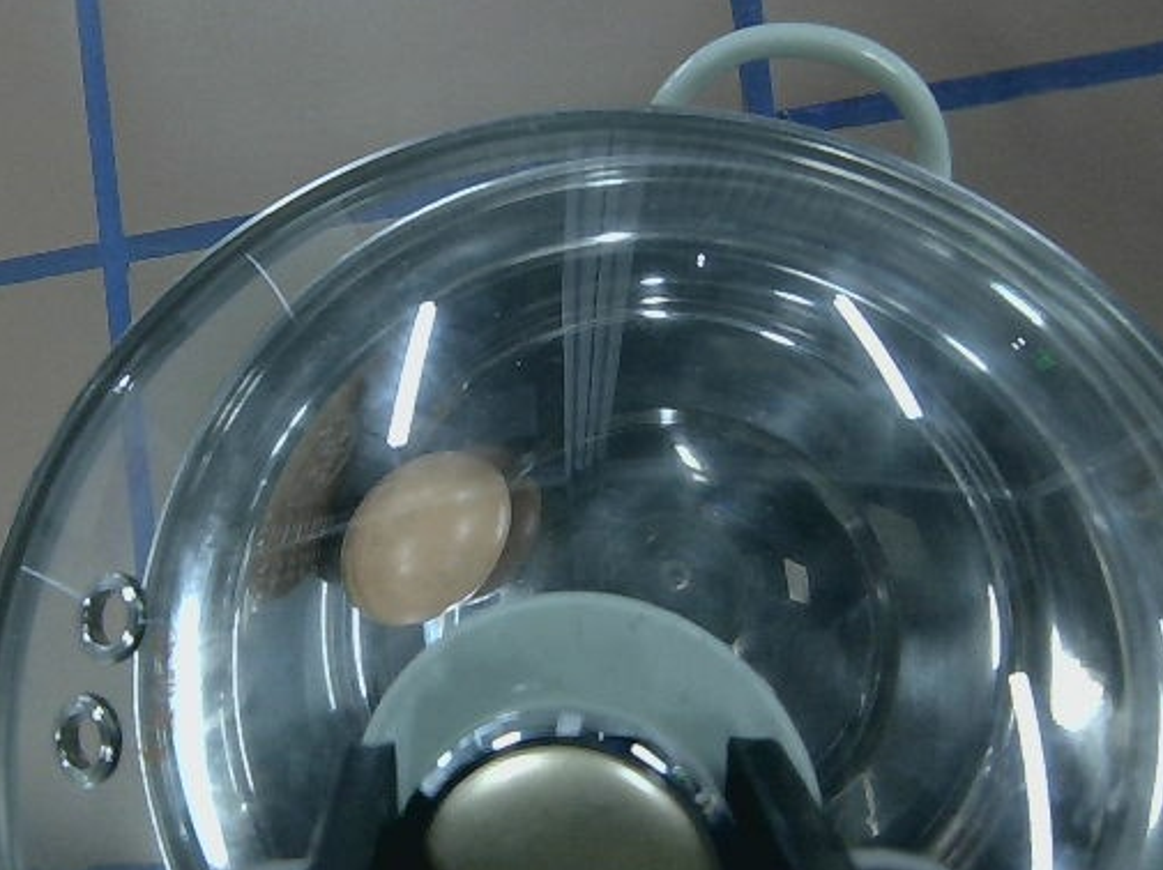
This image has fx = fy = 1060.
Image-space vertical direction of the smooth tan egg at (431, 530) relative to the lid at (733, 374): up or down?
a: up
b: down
b
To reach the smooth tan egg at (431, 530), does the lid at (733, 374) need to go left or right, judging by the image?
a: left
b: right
a
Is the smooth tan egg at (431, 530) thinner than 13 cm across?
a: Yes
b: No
a
